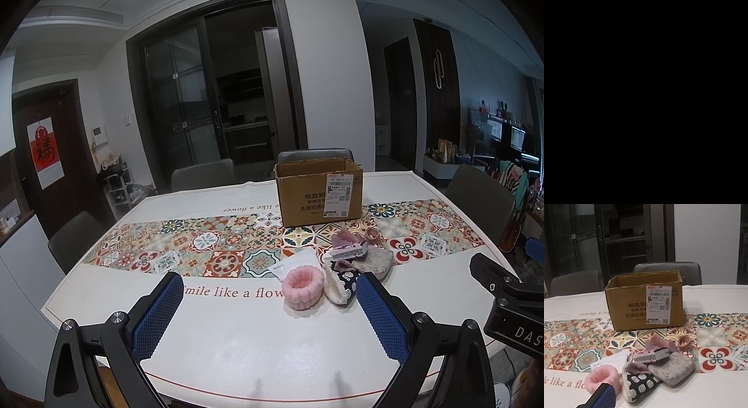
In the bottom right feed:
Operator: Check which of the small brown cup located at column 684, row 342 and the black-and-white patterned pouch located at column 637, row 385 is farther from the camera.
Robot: That's the small brown cup.
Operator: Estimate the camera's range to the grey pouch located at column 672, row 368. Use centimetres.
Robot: I'd say 38.4 centimetres.
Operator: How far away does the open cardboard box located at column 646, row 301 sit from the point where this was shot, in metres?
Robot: Maybe 0.551 metres.
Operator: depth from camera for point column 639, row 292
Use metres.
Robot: Estimated at 0.541 metres.
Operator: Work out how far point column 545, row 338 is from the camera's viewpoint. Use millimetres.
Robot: It's roughly 653 millimetres from the lens.
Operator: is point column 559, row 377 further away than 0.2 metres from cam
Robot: yes
